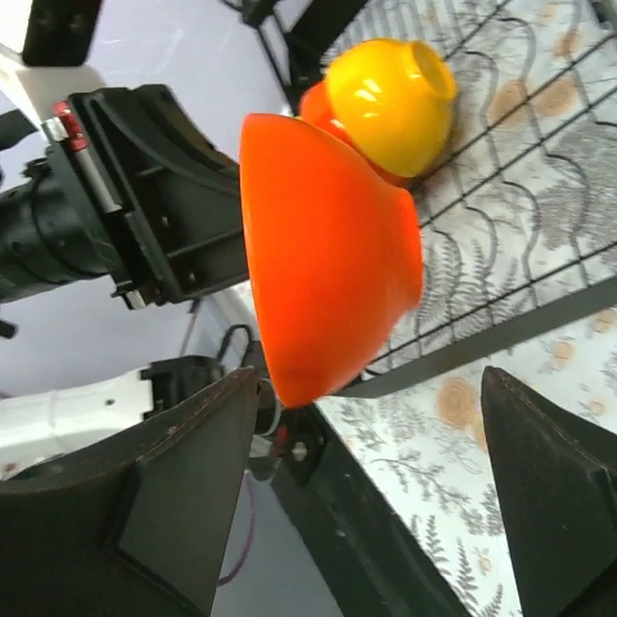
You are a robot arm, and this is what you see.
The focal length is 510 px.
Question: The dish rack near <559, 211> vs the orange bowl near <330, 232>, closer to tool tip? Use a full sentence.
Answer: Of the dish rack and the orange bowl near <330, 232>, the fingers are closer to the orange bowl.

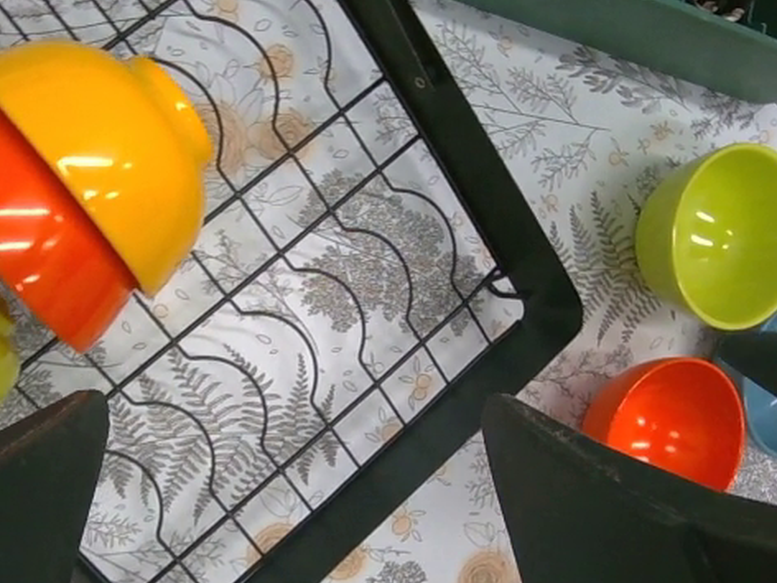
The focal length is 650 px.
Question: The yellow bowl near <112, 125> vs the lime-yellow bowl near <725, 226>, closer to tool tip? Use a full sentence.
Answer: Of the yellow bowl near <112, 125> and the lime-yellow bowl near <725, 226>, the fingers are closer to the yellow bowl.

